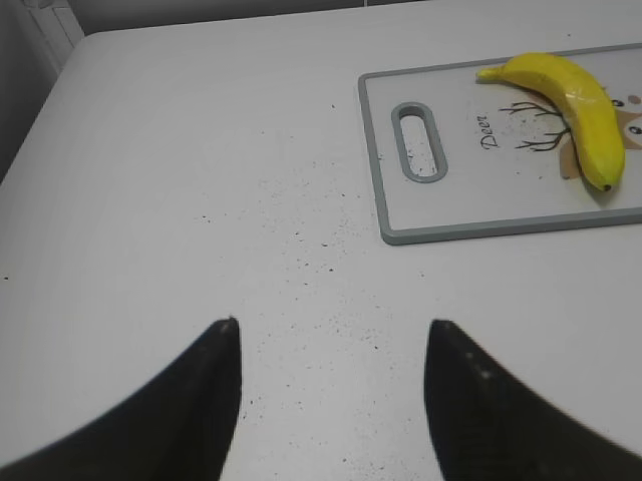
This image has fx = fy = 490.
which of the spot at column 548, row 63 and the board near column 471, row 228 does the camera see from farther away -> the spot at column 548, row 63
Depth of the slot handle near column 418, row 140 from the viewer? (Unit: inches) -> 18.5 in
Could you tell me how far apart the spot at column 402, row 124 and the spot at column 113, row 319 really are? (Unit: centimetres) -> 31.2 cm
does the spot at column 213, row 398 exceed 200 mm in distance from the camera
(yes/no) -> no
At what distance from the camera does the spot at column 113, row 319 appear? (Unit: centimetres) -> 38.1 cm
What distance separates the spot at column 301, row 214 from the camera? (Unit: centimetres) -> 42.9 cm
